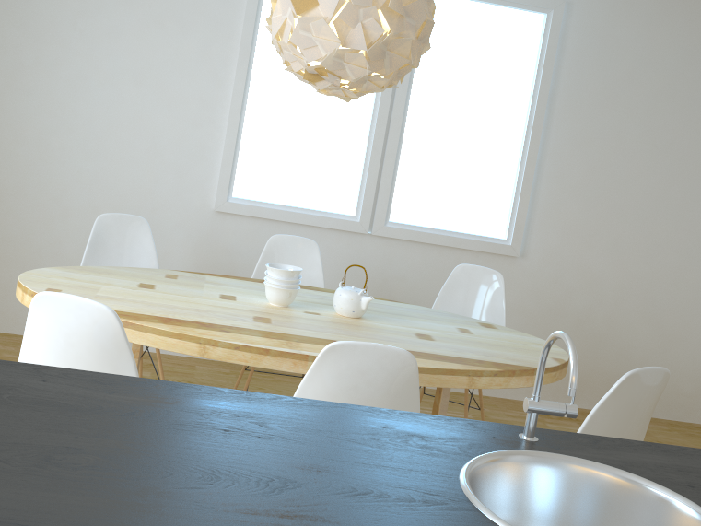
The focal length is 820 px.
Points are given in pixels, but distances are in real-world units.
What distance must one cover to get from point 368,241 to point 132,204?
4.66 ft

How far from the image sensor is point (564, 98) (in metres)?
4.98

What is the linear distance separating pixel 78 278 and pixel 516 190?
281cm

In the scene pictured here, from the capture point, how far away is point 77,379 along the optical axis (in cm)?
141

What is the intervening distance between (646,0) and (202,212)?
3.00m

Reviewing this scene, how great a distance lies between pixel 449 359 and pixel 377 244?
2.09 m

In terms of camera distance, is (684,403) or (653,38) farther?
(684,403)

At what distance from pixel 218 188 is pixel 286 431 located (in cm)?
352

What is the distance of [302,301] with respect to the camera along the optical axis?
3.48m

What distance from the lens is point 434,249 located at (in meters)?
5.02

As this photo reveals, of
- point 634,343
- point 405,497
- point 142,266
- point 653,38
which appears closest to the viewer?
point 405,497

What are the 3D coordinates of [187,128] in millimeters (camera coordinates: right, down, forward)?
(-955, -785, 4695)

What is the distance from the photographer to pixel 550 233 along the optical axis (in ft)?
16.8

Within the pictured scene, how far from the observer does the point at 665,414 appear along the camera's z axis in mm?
5423

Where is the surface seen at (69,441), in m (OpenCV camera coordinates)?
(-0.39, 0.25, 1.16)

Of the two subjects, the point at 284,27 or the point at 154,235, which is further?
the point at 154,235

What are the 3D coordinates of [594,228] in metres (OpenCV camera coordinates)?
(1.52, -0.22, 5.15)

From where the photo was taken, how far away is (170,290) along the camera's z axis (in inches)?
128

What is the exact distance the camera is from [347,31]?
2.78 meters

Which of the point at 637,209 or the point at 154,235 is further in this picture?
the point at 637,209

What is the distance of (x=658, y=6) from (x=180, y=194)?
3.14 m

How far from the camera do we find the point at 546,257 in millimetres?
5134

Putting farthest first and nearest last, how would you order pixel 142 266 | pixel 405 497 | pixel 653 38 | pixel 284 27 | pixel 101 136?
pixel 653 38, pixel 101 136, pixel 142 266, pixel 284 27, pixel 405 497
